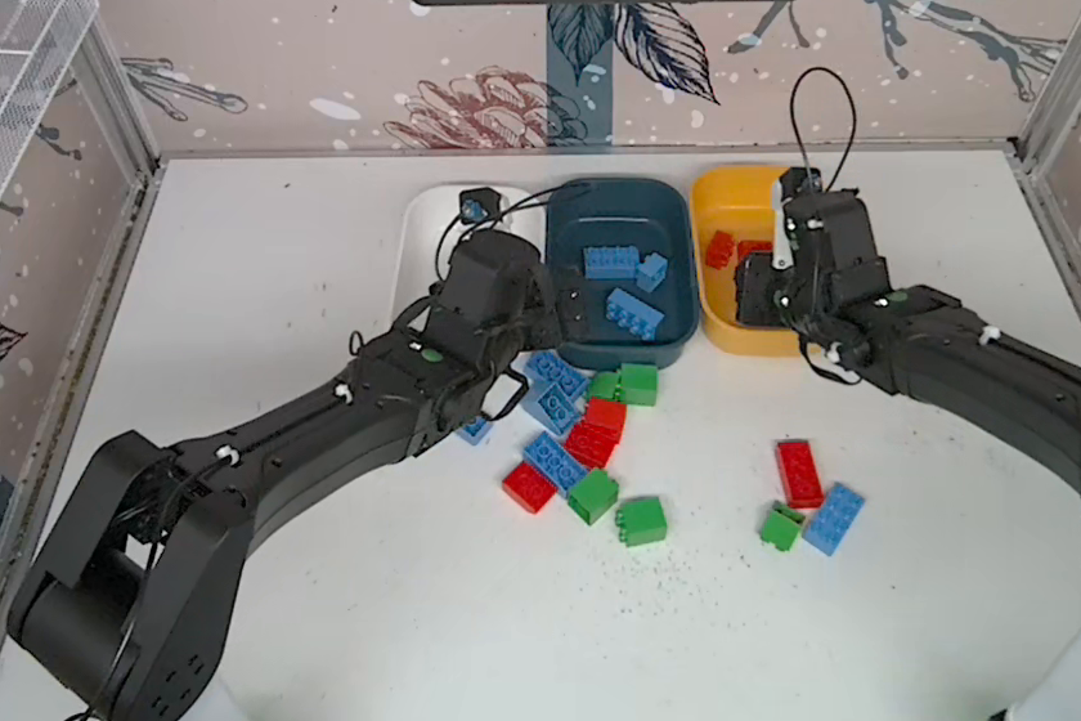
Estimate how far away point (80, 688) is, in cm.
45.4
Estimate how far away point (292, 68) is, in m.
1.174
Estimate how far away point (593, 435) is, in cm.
95.3
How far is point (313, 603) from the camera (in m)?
0.867
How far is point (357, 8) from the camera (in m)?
1.114
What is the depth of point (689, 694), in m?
0.820
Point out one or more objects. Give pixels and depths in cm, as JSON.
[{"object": "blue lego in teal bin", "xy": [605, 259], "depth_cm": 109.8}, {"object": "green lego", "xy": [596, 492], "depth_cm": 90.6}, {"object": "red lego long", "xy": [803, 488], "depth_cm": 91.4}, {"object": "red lego", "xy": [524, 483], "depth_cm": 92.1}, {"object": "green lego bottom pair", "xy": [641, 518], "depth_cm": 89.4}, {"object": "green lego", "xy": [780, 525], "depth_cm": 88.2}]
